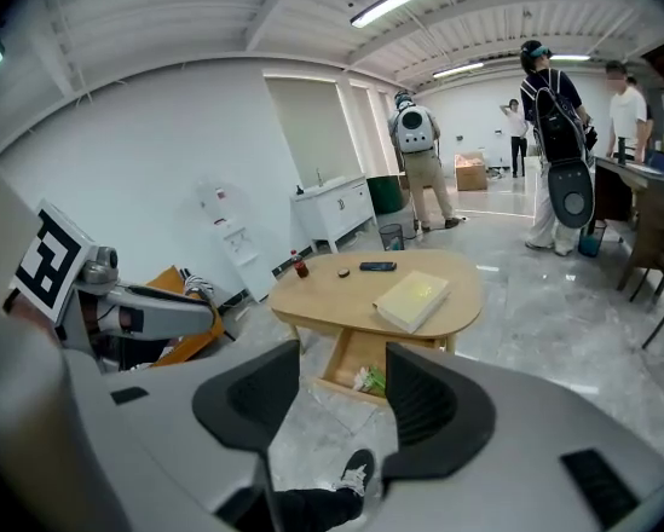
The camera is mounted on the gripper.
How far away does the surface at column 259, row 177 sit from the point where this was shot?

Somewhere near 1.90 metres.

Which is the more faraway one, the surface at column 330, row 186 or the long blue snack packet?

The camera can't see the long blue snack packet from here.

I want to know how far the open drawer is from the camera.

Depth: 0.62 metres.

